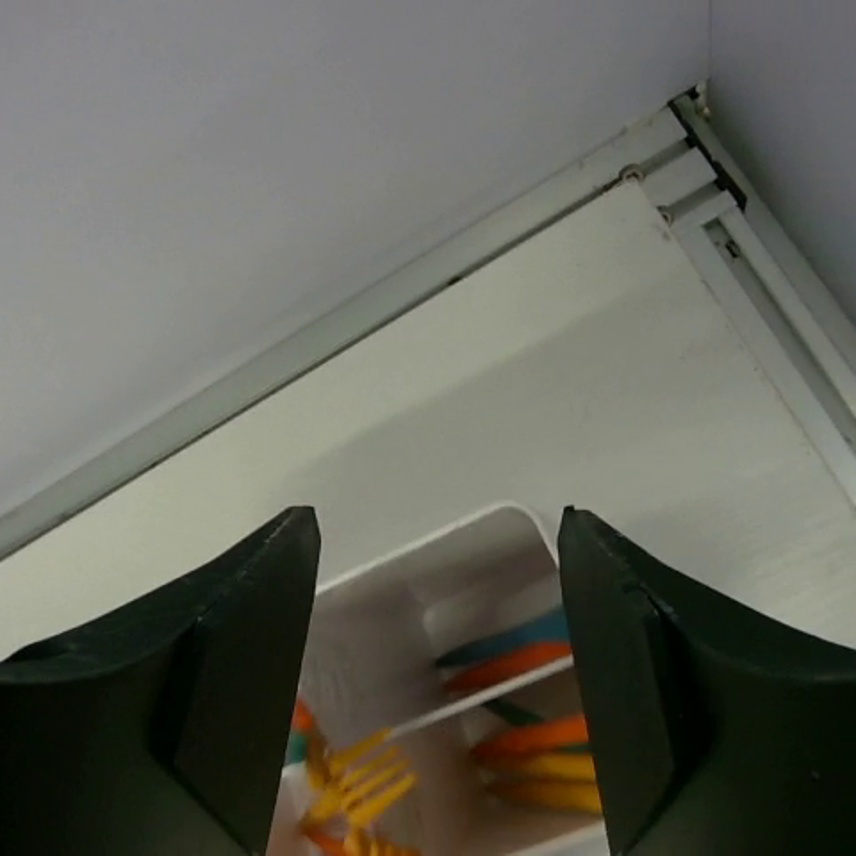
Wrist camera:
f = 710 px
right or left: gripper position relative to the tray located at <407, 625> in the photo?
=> right
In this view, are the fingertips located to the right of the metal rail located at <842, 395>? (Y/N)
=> N
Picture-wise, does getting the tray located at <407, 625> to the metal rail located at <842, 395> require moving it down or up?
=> up
